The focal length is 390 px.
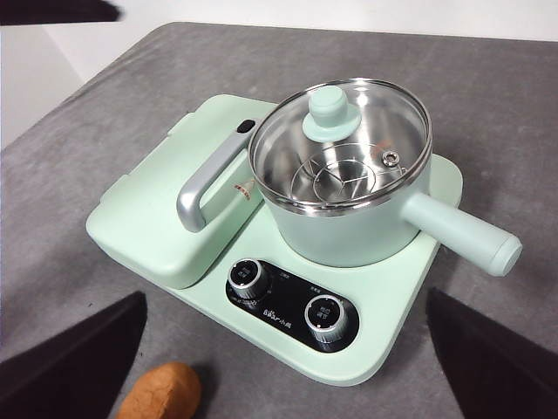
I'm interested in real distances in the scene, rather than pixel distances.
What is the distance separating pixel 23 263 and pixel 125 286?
191 millimetres

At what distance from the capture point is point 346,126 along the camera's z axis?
314mm

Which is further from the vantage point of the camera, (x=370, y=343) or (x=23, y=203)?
(x=23, y=203)

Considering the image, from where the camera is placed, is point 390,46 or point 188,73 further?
point 188,73

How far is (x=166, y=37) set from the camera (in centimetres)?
93.6

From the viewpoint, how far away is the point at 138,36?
1.115 metres

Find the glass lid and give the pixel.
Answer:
(340, 144)

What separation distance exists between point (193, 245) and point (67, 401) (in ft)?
0.976

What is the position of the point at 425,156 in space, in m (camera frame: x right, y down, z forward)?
(0.108, -0.040, 0.305)

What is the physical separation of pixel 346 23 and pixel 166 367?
66.3cm

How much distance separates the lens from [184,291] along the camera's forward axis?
38.9 centimetres

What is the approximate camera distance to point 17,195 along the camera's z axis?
0.667m

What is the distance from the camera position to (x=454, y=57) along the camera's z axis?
608mm

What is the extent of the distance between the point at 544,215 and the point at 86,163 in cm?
67.0

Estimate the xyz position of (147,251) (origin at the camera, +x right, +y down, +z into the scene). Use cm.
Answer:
(-13.7, 4.3, 39.0)

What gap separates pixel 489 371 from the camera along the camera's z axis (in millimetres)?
90

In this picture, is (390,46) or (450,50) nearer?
(450,50)

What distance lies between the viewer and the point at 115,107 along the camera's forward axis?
2.555ft
